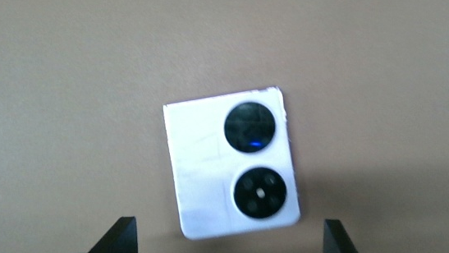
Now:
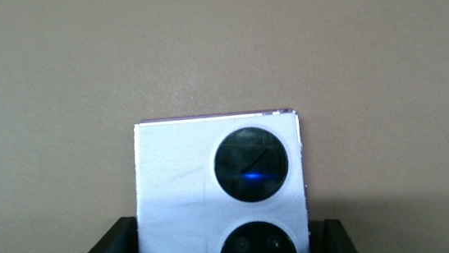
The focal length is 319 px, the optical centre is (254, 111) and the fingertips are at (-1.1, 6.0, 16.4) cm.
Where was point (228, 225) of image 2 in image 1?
[237, 171]
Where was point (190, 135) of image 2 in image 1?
[205, 111]
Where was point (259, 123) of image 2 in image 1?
[254, 98]
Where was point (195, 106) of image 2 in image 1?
[205, 89]
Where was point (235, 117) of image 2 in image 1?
[236, 95]
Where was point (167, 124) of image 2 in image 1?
[187, 103]
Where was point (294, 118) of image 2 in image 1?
[278, 93]
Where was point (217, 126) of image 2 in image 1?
[224, 103]
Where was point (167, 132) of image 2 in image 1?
[188, 109]
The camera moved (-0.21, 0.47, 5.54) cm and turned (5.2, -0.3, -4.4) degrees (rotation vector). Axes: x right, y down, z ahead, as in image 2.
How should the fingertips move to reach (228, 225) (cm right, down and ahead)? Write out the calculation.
Match in image 1: (237, 171)
Lens distortion: small
Without the rotation = (237, 171) rotated by (-5.2, 0.3, 4.4) degrees = (233, 200)
Parallax in y = 200 - 225 = -25 px
Pixels from centre = 200 - 111 = 89 px
Depth = (focal length * move down - pixels from centre * move ahead) / parallax = (319 * 0.47 - 89 * 5.54) / (-25) = (149.93 - 493.06) / (-25) = -343.13 / (-25) = 13.7 cm
Right of the camera = (x - centre x) * depth / focal length = (228 - 254) * 13.7 / 319 = -1.1 cm
Down from the camera = (y - centre y) * depth / focal length = (225 - 111) * 13.7 / 319 = 4.9 cm
From the fingertips = (right, down, depth) - fingertips = (-1.1, 4.9, 13.7) - (-1.1, 6.0, 16.4) = (0.0, -1.1, -2.7) cm
Between the fingers? maybe
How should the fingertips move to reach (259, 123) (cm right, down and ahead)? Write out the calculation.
Match in image 1: (254, 98)
Lens distortion: small
Without the rotation = (254, 98) rotated by (-5.2, 0.3, 4.4) degrees = (256, 127)
Parallax in y = 127 - 123 = 4 px, too small to triangulate
Depth by eye ~ 14.4 cm
Right of the camera = (x - centre x) * depth / focal length = (259 - 254) * 14.4 / 319 = 0.2 cm
Down from the camera = (y - centre y) * depth / focal length = (123 - 111) * 14.4 / 319 = 0.5 cm
From the fingertips = (right, down, depth) - fingertips = (0.2, 0.5, 14.4) - (-1.1, 6.0, 16.4) = (1.3, -5.5, -2.0) cm
Between the fingers? no
